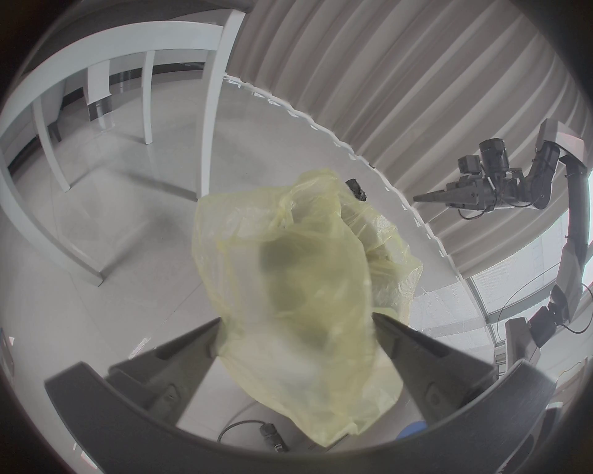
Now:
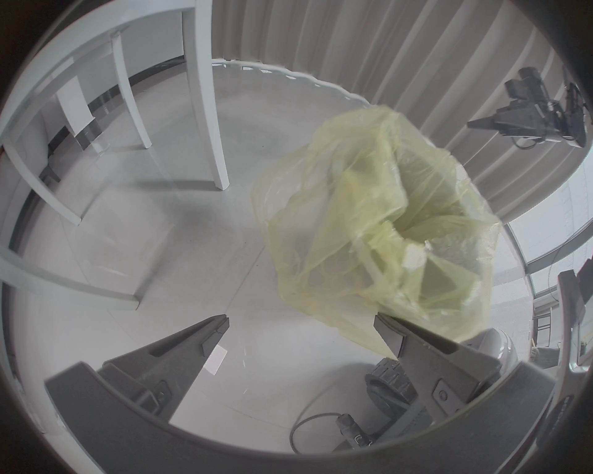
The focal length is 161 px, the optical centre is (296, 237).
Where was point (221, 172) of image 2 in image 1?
[204, 187]
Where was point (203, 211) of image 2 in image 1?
[180, 217]
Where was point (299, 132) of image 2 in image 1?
[282, 168]
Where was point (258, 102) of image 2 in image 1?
[256, 131]
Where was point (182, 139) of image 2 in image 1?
[179, 147]
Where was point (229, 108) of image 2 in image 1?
[229, 130]
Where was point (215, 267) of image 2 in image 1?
[177, 267]
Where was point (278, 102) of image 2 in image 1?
[272, 136]
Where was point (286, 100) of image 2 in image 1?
[280, 136]
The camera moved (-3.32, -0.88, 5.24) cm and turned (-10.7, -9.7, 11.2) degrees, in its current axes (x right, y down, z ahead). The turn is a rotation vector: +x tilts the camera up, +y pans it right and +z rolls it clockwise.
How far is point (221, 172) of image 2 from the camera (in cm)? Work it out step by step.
In image 1: (204, 187)
Lens distortion: too large to triangulate
Depth by eye ≈ 32.1 cm
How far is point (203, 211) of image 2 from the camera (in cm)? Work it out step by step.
In image 1: (180, 217)
Lens distortion: too large to triangulate
Depth by eye ≈ 33.6 cm
